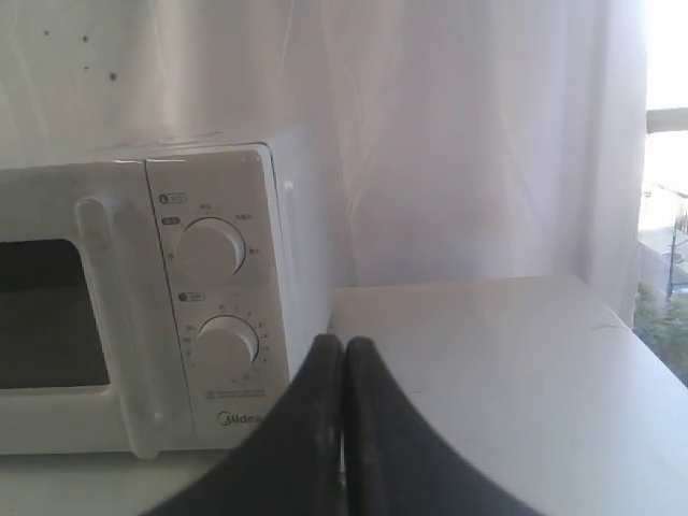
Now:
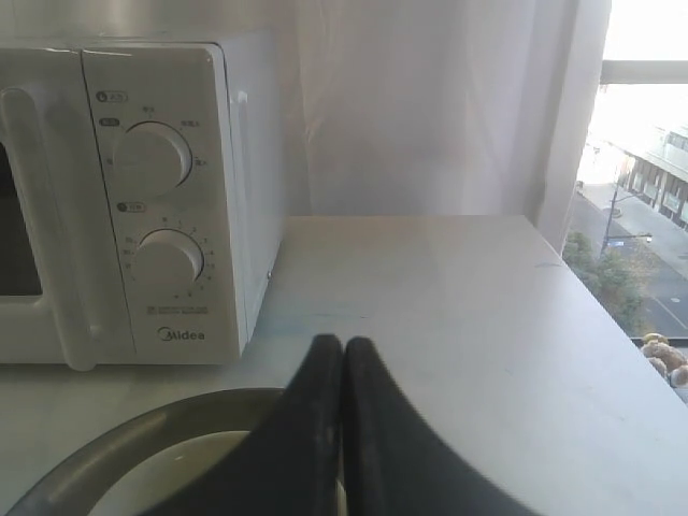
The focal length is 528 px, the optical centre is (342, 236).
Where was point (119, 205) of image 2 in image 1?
[180, 296]
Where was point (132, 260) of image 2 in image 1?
[193, 347]
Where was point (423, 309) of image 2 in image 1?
[478, 379]
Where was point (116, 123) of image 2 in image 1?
[177, 221]
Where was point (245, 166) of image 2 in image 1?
[294, 248]
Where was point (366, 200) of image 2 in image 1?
[411, 268]
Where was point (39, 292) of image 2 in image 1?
[107, 382]
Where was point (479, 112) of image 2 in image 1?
[518, 175]
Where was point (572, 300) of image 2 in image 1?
[636, 363]
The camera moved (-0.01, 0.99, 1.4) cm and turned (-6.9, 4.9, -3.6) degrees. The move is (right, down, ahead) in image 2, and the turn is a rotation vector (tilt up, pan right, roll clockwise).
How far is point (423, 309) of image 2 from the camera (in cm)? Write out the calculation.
Match in image 1: (478, 379)
Lens distortion: small
Without the rotation = (478, 379) rotated by (6.9, -4.9, 3.6) degrees = (421, 317)
Shift in y = 317 − 309 = 8 px, too small to triangulate
Depth ≈ 55.2 cm
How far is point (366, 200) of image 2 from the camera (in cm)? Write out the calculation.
Match in image 1: (411, 268)
Lens distortion: small
Without the rotation = (411, 268) rotated by (6.9, -4.9, 3.6) degrees = (365, 207)
Shift in y = 207 − 200 = 7 px, too small to triangulate
Depth ≈ 82.0 cm
